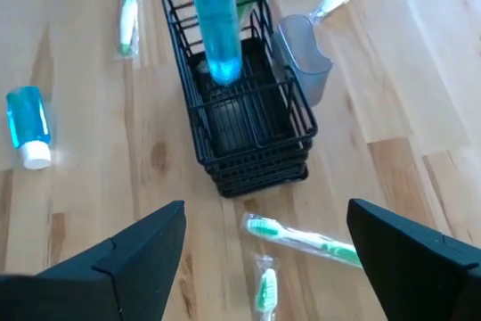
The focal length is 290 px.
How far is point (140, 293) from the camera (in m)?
0.069
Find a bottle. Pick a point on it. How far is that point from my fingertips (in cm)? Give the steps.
Where the fingertips would meet: pixel (272, 210), depth ≈ 10.9 cm
Bottle: pixel (26, 108), depth ≈ 29.7 cm
Ahead = object depth − fingertip depth = 29.7 − 10.9 = 18.8 cm
Right of the fingertips ≈ -23.7 cm
Down from the fingertips ≈ -7.3 cm
Total distance = √(ahead² + right² + down²) = √(18.8² + (-23.7)² + (-7.3)²) = 31.1 cm
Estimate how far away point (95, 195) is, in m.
0.279
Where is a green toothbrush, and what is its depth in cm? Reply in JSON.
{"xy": [263, 227], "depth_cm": 23.9}
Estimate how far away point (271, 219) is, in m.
0.249
